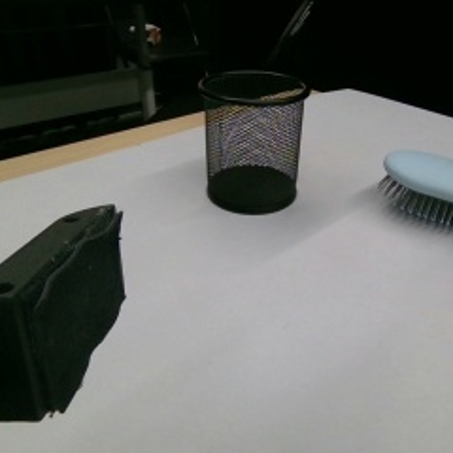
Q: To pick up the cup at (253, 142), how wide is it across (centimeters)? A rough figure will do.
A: approximately 7 cm
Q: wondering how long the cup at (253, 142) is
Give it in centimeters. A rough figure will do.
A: approximately 13 cm
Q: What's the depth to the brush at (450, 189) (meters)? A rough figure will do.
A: approximately 0.33 m
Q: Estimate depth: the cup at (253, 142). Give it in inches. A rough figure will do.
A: approximately 12 in
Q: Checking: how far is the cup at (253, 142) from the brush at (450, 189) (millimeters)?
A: approximately 162 mm
